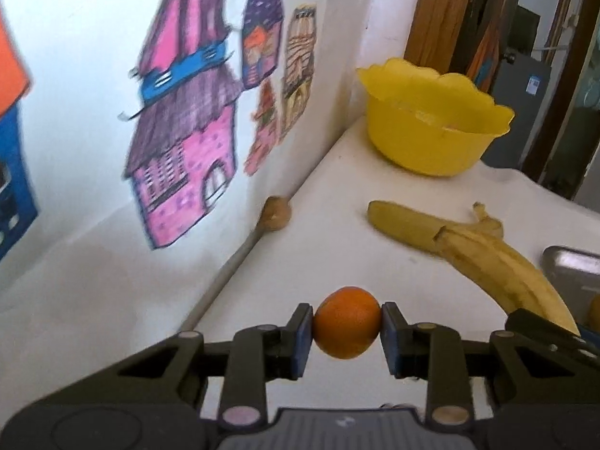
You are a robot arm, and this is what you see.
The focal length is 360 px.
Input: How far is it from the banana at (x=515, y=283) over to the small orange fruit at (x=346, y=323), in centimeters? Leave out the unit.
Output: 10.3
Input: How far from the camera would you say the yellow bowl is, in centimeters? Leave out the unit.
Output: 53.2
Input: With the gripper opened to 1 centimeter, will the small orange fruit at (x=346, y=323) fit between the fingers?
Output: No.
